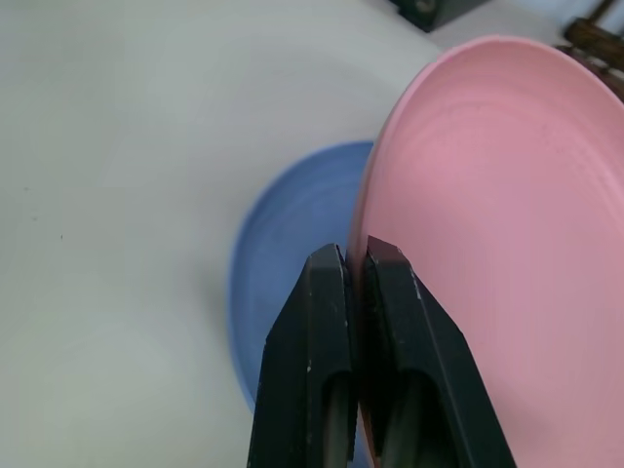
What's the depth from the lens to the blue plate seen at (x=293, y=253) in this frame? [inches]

About 7.7 inches.

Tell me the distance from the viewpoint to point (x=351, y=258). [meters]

Approximately 0.086 meters.

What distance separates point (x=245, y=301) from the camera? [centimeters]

It's about 17.3 centimeters away.

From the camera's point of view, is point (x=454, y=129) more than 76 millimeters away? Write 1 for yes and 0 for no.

1

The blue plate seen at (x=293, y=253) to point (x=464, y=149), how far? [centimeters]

About 9.4 centimeters, straight-line.

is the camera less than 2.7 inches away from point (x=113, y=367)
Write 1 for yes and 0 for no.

0

